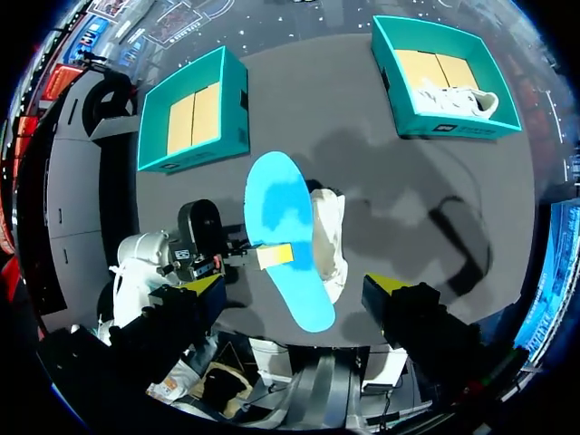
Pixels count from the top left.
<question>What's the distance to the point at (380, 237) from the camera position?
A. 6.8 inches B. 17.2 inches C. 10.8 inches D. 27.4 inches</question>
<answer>B</answer>
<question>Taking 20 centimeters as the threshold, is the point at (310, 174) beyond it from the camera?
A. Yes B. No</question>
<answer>A</answer>
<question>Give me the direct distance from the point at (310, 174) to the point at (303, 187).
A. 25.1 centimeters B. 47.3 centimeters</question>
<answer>A</answer>
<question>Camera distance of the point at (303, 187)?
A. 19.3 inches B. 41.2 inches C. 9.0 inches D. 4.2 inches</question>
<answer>C</answer>
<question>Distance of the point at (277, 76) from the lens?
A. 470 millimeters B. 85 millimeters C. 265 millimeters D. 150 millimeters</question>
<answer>A</answer>
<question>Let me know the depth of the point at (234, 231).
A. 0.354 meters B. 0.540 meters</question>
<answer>B</answer>
